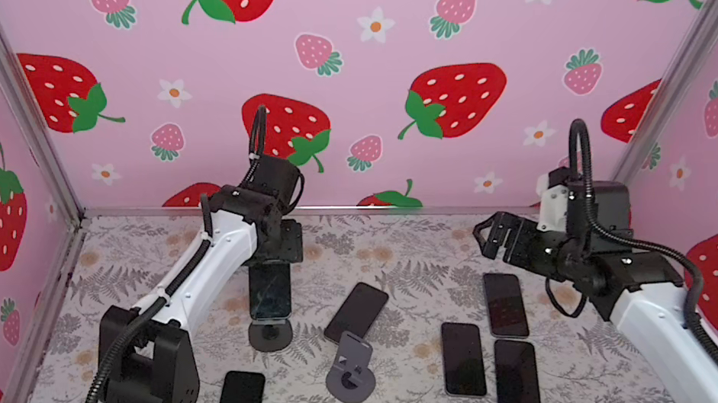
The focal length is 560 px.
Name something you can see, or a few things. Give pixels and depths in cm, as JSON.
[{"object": "middle grey round stand", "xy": [352, 379], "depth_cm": 92.0}]
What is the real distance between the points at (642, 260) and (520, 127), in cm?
59.5
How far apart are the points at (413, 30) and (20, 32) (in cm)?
68.0
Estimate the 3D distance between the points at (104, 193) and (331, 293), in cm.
55.2
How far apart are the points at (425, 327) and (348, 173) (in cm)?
37.2
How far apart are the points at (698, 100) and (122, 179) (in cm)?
111.9
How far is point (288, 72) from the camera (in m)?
1.017
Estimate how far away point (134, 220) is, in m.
1.218
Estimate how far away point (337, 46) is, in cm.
98.3
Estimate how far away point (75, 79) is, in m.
1.018
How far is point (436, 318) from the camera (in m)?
1.063
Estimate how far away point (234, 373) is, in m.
0.980
